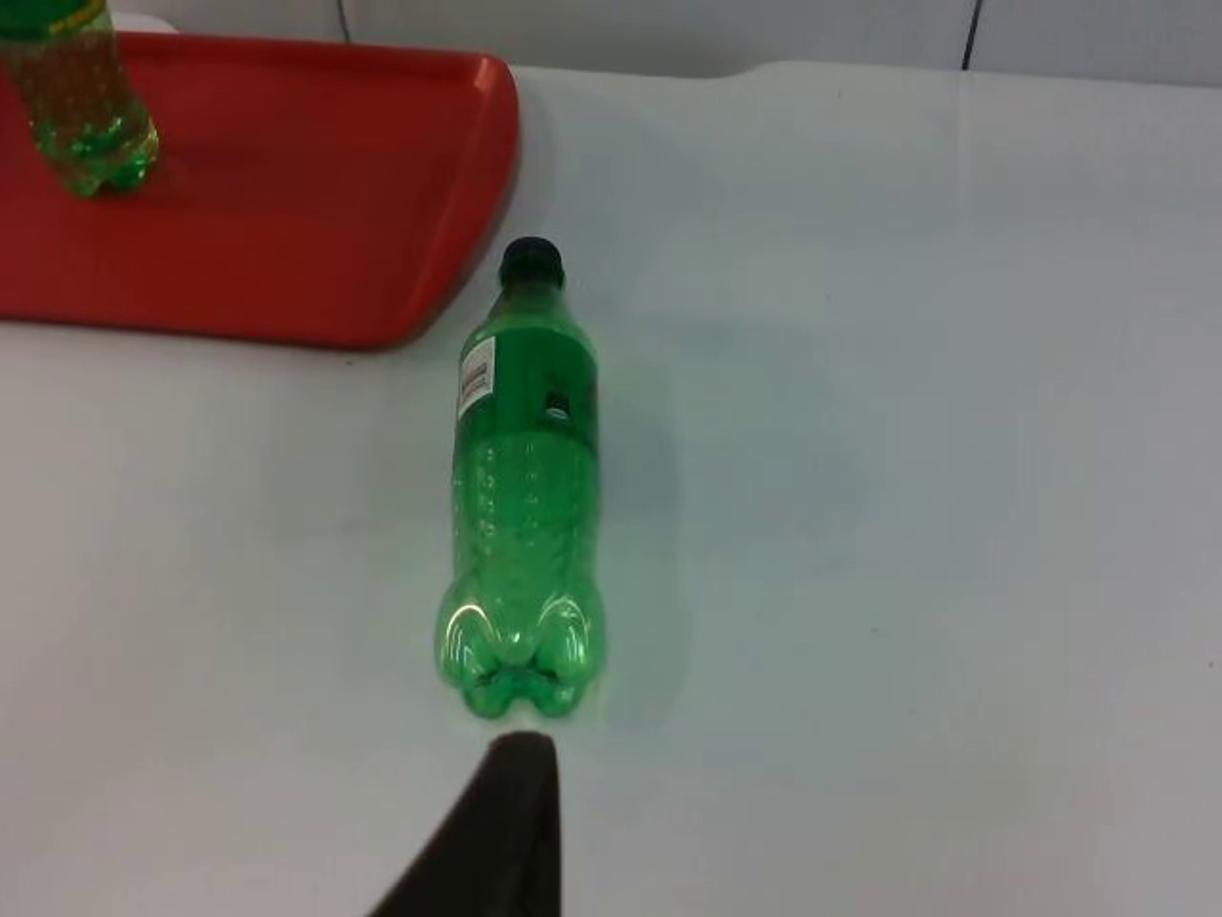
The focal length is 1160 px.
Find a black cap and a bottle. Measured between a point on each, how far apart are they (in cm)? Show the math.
Black cap: pixel (531, 258), depth: about 54.6 cm
Bottle: pixel (520, 621), depth: about 40.7 cm
Difference across the image: about 15.5 cm
Depth difference = 54.6 - 40.7 = 13.9 cm
Distance = sqrt(difference across the image^2 + depth difference^2) = sqrt(15.5^2 + 13.9^2) = 20.8 cm
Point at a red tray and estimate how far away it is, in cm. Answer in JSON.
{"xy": [319, 201], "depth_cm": 64.0}
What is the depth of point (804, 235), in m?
0.622
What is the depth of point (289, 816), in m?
0.417
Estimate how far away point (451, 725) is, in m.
0.439
